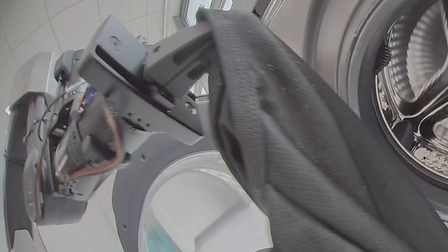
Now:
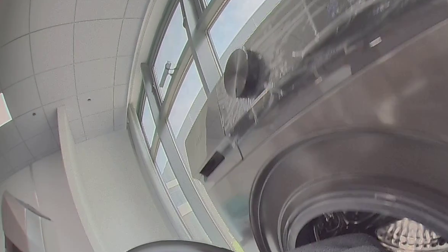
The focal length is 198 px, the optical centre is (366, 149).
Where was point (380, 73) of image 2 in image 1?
out of view
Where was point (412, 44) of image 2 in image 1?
out of view
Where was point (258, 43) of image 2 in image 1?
out of view
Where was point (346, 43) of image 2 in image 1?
out of view
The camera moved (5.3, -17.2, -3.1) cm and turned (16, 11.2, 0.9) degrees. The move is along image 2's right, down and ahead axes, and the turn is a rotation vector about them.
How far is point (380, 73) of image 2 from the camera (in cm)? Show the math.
In image 1: out of view, so can't triangulate
Estimated depth ≈ 15.0 cm
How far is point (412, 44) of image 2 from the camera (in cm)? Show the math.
In image 1: out of view, so can't triangulate
Estimated depth ≈ 13.4 cm
